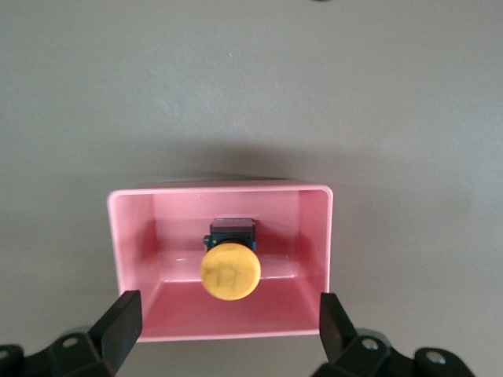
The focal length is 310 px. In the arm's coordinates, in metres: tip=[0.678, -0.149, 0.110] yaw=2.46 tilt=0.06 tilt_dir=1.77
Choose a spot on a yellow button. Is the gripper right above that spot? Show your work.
Yellow button: pixel (230, 270)
Where the gripper would land: (233, 276)
Error right in the picture ~ -0.002 m
Error up in the picture ~ 0.004 m
Picture right, in the arm's axes = (cos(yaw), sin(yaw)) = (cos(2.46), sin(2.46)) = (-0.777, 0.630)
Picture up, in the arm's axes = (-sin(yaw), cos(yaw)) = (-0.630, -0.777)
Move = error right * picture right + error up * picture up = -0.002 * (-0.777, 0.630) + 0.004 * (-0.630, -0.777) = (-0.001, -0.004) m
Target = tip + move = (0.678, -0.149) + (-0.001, -0.004) = (0.677, -0.153) m
Length of the move = sqrt((-0.001)**2 + (-0.004)**2) = 0.004 m
Lined up (within 0.02 m)? 0.004 < 0.02, so yes
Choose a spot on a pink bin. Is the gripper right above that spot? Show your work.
Pink bin: pixel (126, 243)
Where the gripper would land: (233, 276)
Error right in the picture ~ -0.072 m
Error up in the picture ~ 0.017 m
Picture right, in the arm's axes = (cos(yaw), sin(yaw)) = (cos(2.46), sin(2.46)) = (-0.777, 0.630)
Picture up, in the arm's axes = (-sin(yaw), cos(yaw)) = (-0.630, -0.777)
Move = error right * picture right + error up * picture up = -0.072 * (-0.777, 0.630) + 0.017 * (-0.630, -0.777) = (0.045, -0.059) m
Target = tip + move = (0.678, -0.149) + (0.045, -0.059) = (0.723, -0.208) m
Length of the move = sqrt(0.045**2 + (-0.059)**2) = 0.074 m
Lined up (within 0.02 m)? 0.074 >= 0.02, so no
